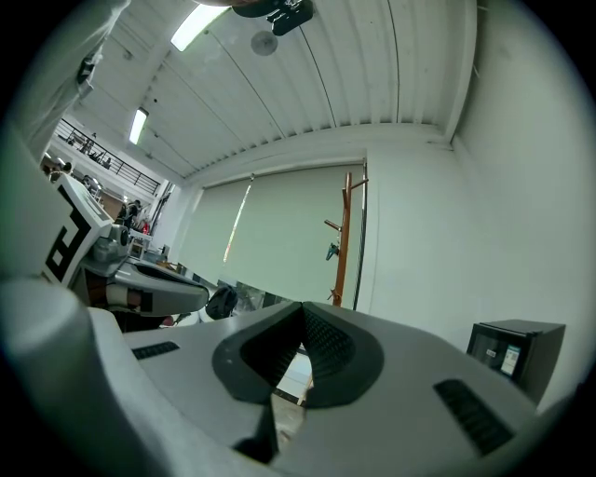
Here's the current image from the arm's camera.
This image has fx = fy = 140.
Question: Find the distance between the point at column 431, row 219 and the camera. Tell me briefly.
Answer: The estimated depth of the point at column 431, row 219 from the camera is 86 cm.

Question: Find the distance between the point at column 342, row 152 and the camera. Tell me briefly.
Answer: The estimated depth of the point at column 342, row 152 from the camera is 145 cm.

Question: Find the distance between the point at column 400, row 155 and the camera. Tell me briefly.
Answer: The estimated depth of the point at column 400, row 155 from the camera is 110 cm.

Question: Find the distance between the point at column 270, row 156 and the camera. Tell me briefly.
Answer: The estimated depth of the point at column 270, row 156 from the camera is 181 cm.

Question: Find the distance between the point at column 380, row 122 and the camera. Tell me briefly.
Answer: The estimated depth of the point at column 380, row 122 from the camera is 120 cm.

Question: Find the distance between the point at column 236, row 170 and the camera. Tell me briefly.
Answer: The estimated depth of the point at column 236, row 170 from the camera is 221 cm.

